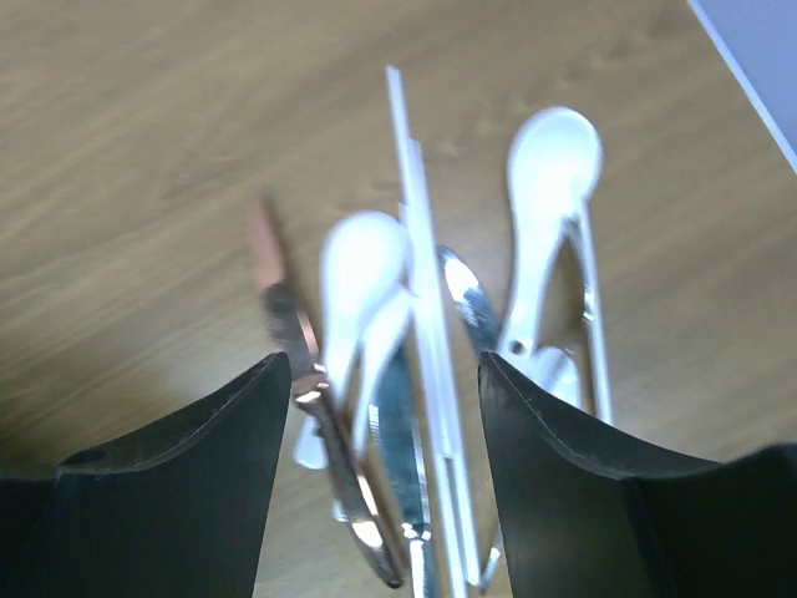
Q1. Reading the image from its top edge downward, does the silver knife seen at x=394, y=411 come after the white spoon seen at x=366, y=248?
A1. Yes

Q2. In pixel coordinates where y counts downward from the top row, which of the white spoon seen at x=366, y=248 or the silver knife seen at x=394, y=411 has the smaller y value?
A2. The white spoon

